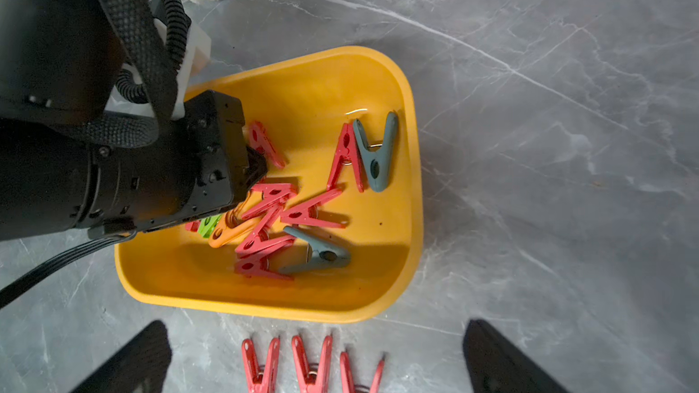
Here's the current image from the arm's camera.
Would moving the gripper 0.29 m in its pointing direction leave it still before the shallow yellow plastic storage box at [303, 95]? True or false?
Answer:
False
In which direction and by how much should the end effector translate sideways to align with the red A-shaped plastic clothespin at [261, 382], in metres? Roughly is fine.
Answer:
0.03 m left
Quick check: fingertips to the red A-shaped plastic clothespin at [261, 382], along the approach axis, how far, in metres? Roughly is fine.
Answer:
0.07 m
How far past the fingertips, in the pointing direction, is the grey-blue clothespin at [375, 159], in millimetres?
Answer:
148 mm
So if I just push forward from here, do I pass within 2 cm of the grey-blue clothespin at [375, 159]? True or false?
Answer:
False
